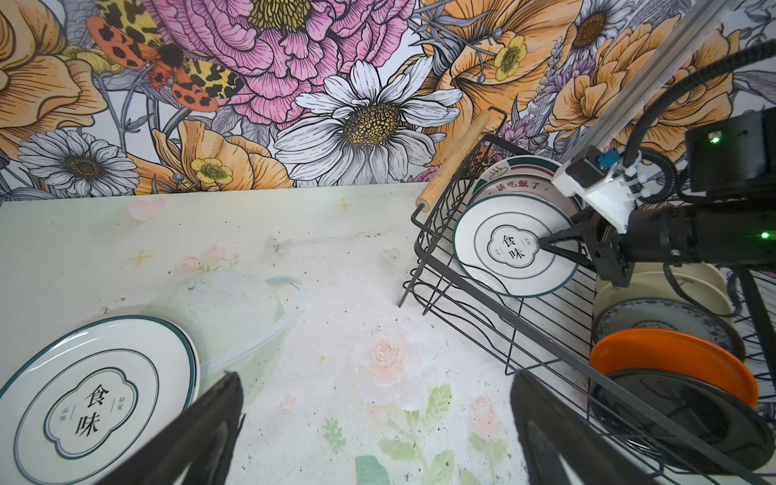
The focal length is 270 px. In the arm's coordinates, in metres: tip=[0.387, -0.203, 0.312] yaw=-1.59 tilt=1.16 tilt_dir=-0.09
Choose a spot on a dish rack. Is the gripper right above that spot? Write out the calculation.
Dish rack: at (456, 160)
Going straight down, the gripper lands at: (332, 450)
Offset right in the picture ≈ 0.117 m
Offset up in the picture ≈ 0.262 m
Picture right, in the arm's axes = (cos(yaw), sin(yaw)) = (cos(-1.59), sin(-1.59)) = (-0.019, -1.000)
Picture up, in the arm's axes = (-sin(yaw), cos(yaw)) = (1.000, -0.019)
Move = offset right × picture right + offset up × picture up = 0.117 × (-0.019, -1.000) + 0.262 × (1.000, -0.019) = (0.260, -0.122) m
Target = tip + move = (0.387, -0.203) + (0.260, -0.122) = (0.647, -0.325) m
Length of the move = √(0.260² + (-0.122)²) = 0.287 m
Lined up (within 0.02 m)? 0.287 ≥ 0.02, so no
